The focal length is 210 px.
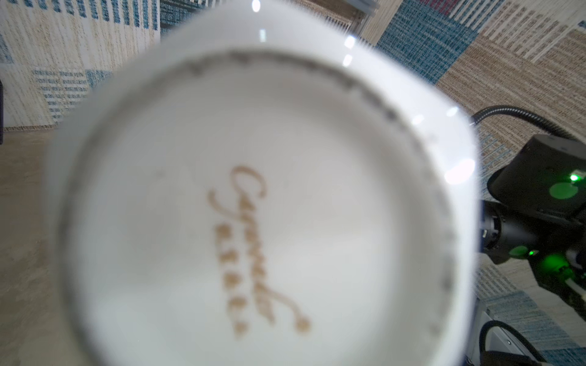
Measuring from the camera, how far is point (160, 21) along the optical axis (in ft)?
1.315

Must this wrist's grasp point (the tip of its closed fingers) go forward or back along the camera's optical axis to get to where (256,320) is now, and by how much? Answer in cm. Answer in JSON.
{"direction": "back", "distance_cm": 5.1}

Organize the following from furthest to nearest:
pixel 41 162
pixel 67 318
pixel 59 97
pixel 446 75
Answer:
pixel 446 75
pixel 59 97
pixel 41 162
pixel 67 318

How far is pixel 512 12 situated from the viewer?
17.03 inches

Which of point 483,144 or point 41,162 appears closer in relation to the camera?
point 41,162

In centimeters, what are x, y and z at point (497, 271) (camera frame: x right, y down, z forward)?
(56.1, 23.0, 53.0)

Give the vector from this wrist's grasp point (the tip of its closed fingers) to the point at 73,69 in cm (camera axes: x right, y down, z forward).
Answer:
(-38.2, -23.6, 28.3)

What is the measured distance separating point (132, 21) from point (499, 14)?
0.755 m

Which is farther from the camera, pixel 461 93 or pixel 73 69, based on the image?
pixel 461 93

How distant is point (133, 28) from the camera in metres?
0.386

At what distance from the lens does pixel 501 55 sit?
0.457m

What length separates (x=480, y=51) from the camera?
480mm

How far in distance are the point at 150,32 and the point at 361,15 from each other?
596mm

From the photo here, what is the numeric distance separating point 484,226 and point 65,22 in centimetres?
64.0

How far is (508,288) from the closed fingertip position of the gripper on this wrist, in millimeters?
753

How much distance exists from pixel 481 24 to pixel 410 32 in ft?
0.501

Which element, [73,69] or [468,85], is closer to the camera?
[73,69]

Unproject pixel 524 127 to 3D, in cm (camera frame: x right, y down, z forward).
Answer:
(52.9, -10.0, 44.6)

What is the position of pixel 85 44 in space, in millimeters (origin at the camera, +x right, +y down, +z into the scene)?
(-347, -221, 364)

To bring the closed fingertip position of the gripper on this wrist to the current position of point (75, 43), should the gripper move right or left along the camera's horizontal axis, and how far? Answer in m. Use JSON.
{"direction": "left", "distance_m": 0.357}

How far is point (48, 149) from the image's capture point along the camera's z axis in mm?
371

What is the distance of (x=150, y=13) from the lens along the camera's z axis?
0.384 meters

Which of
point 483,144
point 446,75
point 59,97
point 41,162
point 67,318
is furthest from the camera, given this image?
point 446,75

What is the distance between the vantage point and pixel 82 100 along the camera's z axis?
1.364 ft

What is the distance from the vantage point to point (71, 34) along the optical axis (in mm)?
347

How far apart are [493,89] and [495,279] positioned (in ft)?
1.479

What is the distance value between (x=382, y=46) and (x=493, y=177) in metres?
0.565
